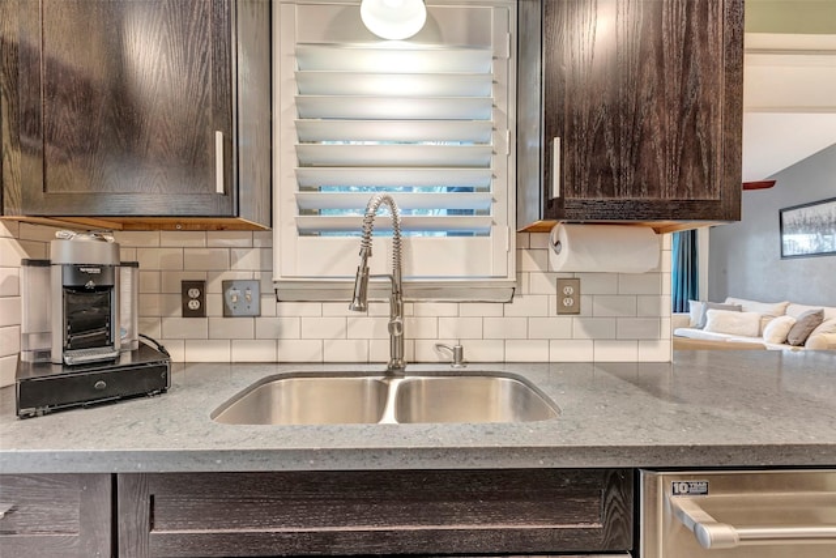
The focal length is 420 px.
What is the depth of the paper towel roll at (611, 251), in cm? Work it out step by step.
Endpoints: (548, 247), (660, 251)
True span: about 31.1 cm
Span in pixels = sqrt((660 - 548)^2 + (251 - 247)^2) = 112 px
Depth = focal length * true span / span in pixels = 420 * 31.1 / 112 = 116.6 cm
